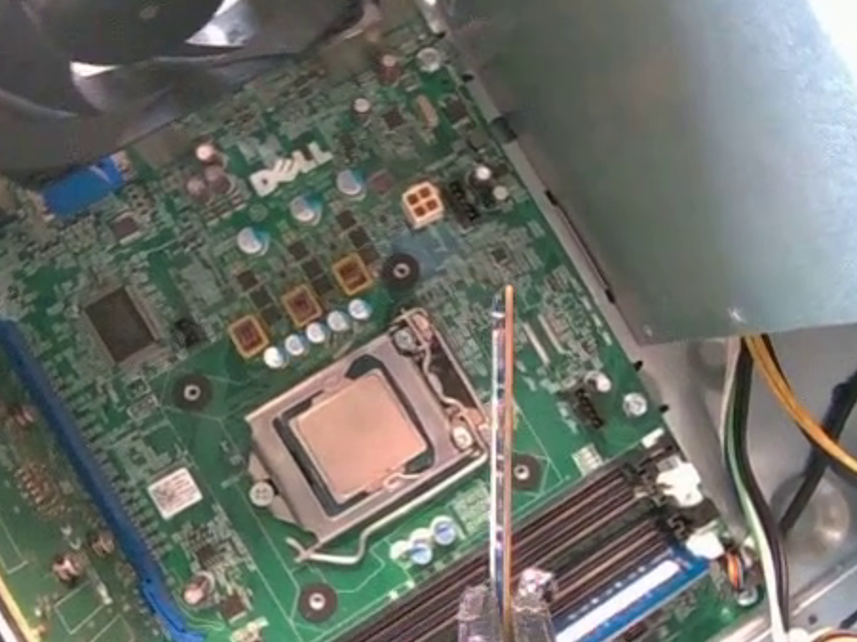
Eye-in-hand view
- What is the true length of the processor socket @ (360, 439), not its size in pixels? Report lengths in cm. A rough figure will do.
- around 7 cm
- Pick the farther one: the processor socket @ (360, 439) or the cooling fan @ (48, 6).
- the processor socket
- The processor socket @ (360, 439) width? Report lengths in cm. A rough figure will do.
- around 5 cm
